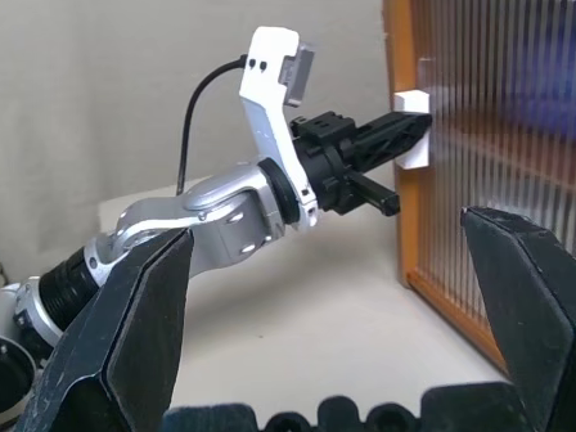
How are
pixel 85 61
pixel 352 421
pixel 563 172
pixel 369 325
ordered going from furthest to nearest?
pixel 85 61, pixel 369 325, pixel 563 172, pixel 352 421

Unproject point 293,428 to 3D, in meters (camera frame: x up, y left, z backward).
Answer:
(-0.027, -0.001, -0.065)

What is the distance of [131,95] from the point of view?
2.307 ft

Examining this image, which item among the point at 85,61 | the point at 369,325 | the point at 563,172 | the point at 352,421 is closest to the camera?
the point at 352,421

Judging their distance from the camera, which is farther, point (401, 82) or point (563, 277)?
point (401, 82)

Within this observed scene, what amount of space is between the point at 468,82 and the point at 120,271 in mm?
272

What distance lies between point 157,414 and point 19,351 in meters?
0.284

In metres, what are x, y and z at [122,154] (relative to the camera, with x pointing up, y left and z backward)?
(0.090, 0.243, -0.730)

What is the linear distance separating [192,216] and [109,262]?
0.061 meters

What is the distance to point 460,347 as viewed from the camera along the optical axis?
0.366 m

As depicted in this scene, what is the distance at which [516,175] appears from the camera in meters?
0.294

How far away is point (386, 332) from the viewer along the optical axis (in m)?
0.389

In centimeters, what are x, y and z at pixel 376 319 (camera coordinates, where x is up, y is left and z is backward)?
(-8.1, -6.9, -40.3)

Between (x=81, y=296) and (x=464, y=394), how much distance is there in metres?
0.302

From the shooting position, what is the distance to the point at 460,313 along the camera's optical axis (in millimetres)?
368

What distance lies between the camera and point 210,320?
1.347 ft

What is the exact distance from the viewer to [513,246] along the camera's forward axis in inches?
3.48

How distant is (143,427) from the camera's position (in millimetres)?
76

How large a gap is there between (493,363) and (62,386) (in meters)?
0.334

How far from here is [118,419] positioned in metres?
0.070

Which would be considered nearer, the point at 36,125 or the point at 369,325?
the point at 369,325

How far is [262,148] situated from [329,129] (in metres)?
0.046

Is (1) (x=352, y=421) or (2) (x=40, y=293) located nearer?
(1) (x=352, y=421)
